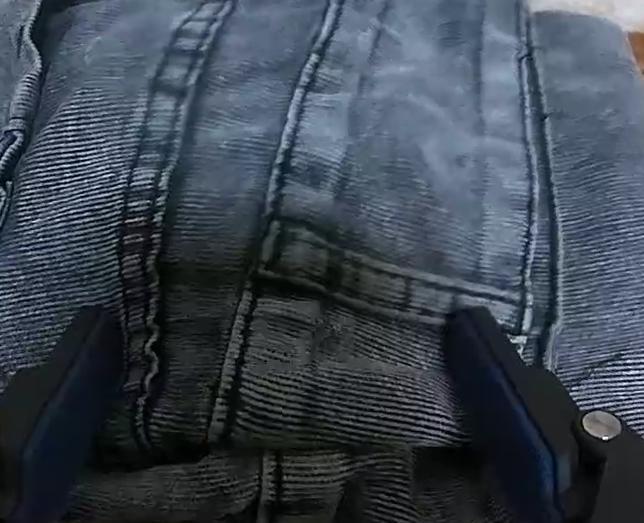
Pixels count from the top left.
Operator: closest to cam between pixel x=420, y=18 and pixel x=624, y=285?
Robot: pixel x=624, y=285
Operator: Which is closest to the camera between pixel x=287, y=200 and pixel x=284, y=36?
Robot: pixel x=287, y=200
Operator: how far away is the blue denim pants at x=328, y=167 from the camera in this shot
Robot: roughly 121 millimetres
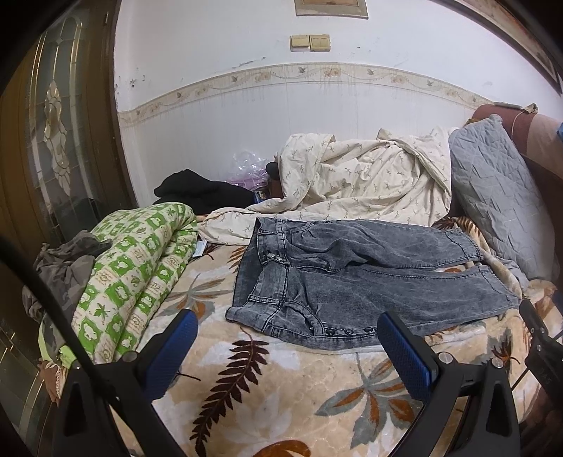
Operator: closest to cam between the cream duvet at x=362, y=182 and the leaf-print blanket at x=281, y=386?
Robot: the leaf-print blanket
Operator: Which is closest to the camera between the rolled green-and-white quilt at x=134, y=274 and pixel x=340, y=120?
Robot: the rolled green-and-white quilt at x=134, y=274
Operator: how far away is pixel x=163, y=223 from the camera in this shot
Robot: roughly 426 millimetres
